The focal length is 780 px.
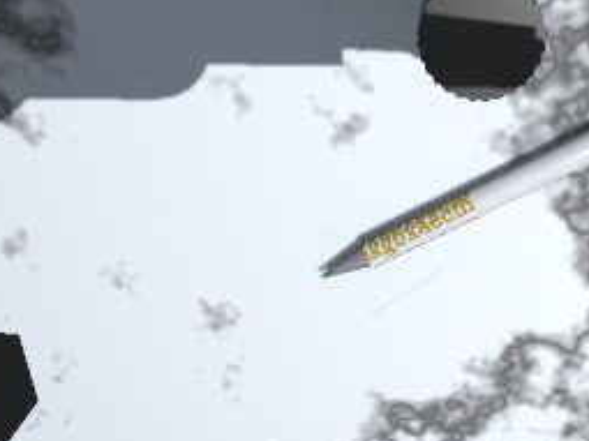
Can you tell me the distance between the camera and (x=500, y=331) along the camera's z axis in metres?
0.26

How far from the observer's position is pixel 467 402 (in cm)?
27.8

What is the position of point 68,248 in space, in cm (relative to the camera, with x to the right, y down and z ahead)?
(-7.3, 0.9, 27.8)

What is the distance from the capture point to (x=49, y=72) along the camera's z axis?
9.89 inches

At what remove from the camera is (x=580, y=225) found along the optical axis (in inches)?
9.42

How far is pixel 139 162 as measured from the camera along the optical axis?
0.26 m

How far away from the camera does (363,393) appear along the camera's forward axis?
28.4 cm

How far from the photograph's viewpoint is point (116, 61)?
245 mm

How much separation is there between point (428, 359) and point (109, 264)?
113 millimetres

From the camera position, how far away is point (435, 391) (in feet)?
0.91

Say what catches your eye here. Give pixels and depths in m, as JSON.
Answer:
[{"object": "cap", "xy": [481, 31], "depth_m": 0.189}, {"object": "pen", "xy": [507, 188], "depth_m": 0.229}]

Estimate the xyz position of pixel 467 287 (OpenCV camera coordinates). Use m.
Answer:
(0.058, 0.023, 0.257)
